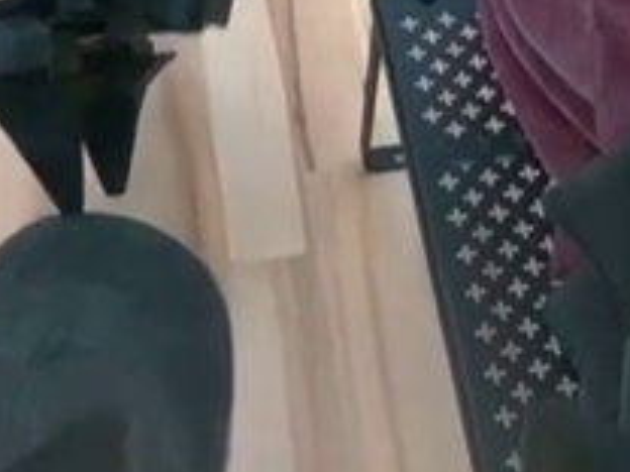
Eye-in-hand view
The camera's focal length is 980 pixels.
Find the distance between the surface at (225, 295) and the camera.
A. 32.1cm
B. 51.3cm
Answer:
B.
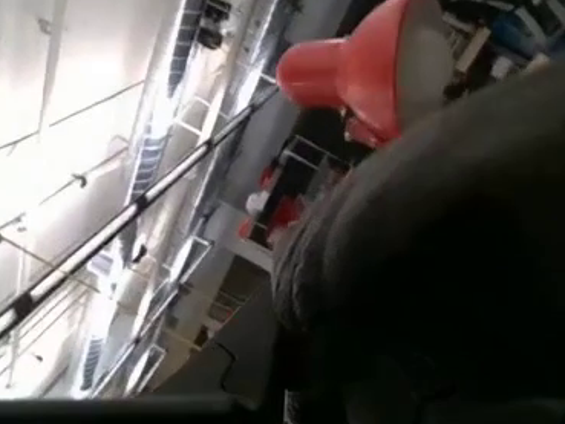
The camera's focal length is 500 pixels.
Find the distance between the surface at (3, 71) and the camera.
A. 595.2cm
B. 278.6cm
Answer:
B.
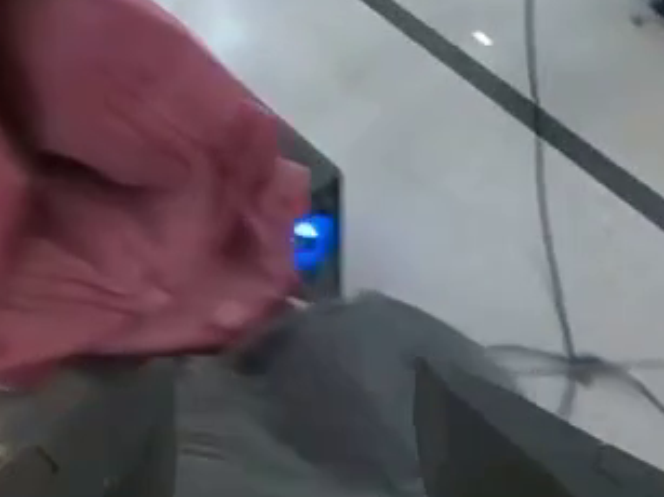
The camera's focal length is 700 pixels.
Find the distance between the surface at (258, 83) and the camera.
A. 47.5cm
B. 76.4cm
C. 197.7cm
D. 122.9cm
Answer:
C.
